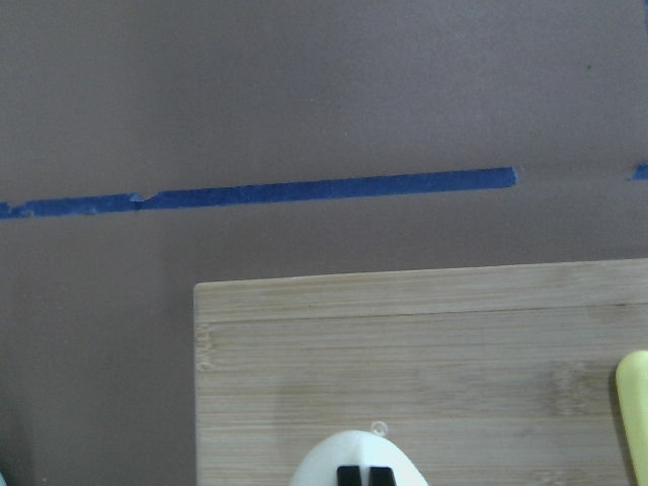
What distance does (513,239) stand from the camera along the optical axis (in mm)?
230

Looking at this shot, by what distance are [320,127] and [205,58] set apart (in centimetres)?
7.8

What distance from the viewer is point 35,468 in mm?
252

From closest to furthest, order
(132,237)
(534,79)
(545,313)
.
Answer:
(545,313), (534,79), (132,237)

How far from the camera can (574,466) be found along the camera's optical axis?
0.200 m

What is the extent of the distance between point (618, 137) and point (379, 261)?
0.131m

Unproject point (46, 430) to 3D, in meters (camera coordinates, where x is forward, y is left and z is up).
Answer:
(0.253, 0.152, -0.103)

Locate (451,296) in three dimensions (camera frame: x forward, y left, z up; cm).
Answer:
(21.5, -5.8, -2.5)

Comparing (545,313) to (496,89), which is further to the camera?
(496,89)

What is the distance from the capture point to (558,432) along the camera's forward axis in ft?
0.664

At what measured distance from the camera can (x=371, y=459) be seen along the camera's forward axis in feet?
0.529

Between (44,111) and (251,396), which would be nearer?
(251,396)

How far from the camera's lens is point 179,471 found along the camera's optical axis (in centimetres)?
24.1

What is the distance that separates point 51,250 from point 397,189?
0.195m

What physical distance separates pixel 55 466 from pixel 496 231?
0.263m

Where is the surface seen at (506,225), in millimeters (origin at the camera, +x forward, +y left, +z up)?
(231, -89, 8)

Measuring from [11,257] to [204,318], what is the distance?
0.127 m

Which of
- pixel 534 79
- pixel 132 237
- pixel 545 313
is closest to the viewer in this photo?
pixel 545 313

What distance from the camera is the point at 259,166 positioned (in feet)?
0.824

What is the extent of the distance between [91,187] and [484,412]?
23.5 cm

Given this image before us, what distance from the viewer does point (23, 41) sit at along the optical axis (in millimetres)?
279

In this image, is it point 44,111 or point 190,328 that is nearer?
point 190,328

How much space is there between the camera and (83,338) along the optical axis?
0.255 metres
